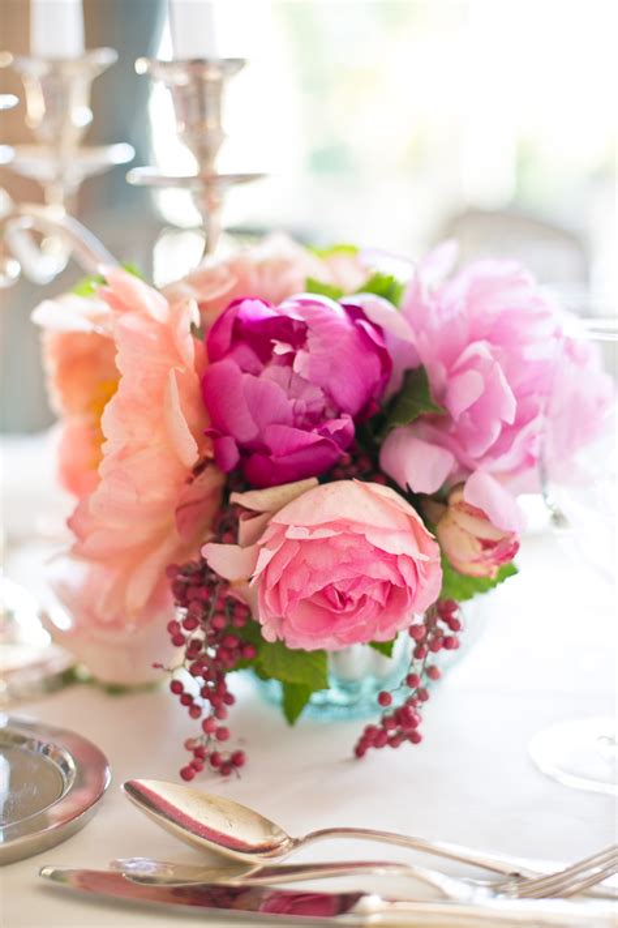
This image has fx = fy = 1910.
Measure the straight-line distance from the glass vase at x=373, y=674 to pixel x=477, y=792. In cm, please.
around 8.9 centimetres

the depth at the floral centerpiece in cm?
around 79.4 centimetres

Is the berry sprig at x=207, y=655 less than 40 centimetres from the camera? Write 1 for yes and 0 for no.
0

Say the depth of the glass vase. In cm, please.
around 86.8 centimetres

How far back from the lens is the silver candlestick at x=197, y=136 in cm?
around 95.5 centimetres

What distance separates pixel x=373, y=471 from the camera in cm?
around 82.8 centimetres

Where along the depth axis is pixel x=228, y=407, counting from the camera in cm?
around 80.5 centimetres

